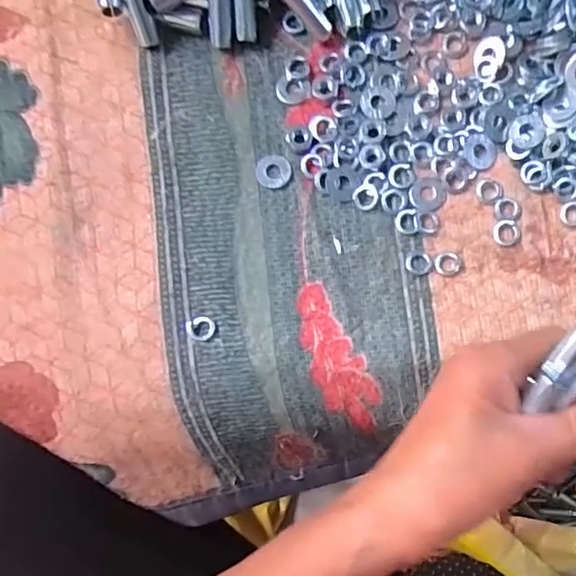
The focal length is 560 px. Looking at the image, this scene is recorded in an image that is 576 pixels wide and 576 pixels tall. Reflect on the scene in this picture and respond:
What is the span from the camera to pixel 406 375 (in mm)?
279

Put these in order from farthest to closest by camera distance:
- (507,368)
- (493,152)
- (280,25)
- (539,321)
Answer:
(280,25) → (493,152) → (539,321) → (507,368)

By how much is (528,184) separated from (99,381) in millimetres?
249

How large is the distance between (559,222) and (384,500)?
177 millimetres

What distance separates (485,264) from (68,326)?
0.724 feet

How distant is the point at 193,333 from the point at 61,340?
0.225ft

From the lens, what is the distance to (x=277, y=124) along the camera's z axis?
1.069 ft

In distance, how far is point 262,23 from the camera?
335mm

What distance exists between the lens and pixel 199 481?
0.329 metres

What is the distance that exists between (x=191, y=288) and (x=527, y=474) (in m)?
0.193

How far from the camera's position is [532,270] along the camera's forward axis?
0.924 ft

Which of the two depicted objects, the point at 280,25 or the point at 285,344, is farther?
the point at 280,25

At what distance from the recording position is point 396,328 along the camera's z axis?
28.5cm

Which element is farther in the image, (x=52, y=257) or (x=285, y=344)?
(x=52, y=257)

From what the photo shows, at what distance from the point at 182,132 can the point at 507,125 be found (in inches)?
6.87

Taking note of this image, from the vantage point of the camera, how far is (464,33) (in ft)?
1.039

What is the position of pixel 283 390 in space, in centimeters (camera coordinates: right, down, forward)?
(-0.2, 5.4, 29.2)

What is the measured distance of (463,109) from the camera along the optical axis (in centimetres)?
30.7

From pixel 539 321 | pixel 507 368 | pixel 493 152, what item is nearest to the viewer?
pixel 507 368

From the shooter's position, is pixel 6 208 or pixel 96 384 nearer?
pixel 96 384

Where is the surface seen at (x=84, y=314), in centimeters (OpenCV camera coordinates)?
(-10.2, 1.7, 31.6)

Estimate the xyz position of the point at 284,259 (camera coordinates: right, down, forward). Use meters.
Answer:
(0.000, -0.013, 0.309)

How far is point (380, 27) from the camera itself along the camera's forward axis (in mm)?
325
